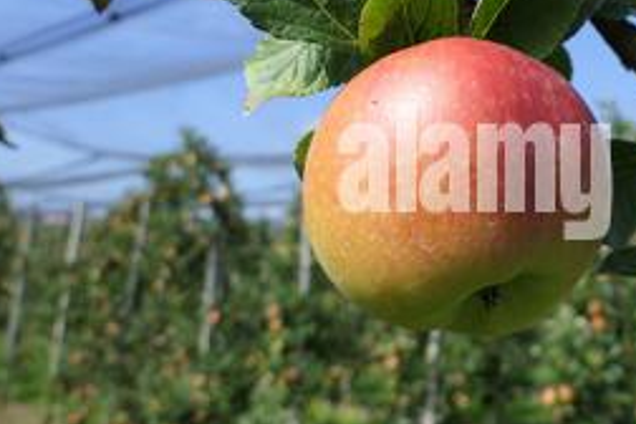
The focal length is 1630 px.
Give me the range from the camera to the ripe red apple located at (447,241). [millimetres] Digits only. 401
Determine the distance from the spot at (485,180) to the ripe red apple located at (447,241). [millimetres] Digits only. 18
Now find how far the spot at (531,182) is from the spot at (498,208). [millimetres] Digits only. 11
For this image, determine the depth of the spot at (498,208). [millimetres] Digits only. 400
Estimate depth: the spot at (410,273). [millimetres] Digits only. 403
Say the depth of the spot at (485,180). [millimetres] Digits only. 400
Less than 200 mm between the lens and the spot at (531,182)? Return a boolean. False
